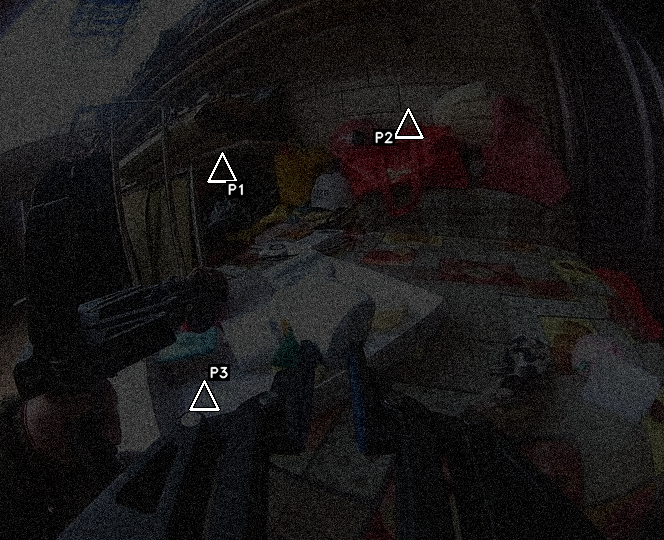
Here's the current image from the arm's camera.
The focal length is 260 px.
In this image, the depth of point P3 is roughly 21 centimetres.
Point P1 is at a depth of 116 centimetres.
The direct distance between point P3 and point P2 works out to 116 centimetres.
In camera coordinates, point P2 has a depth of 96 centimetres.
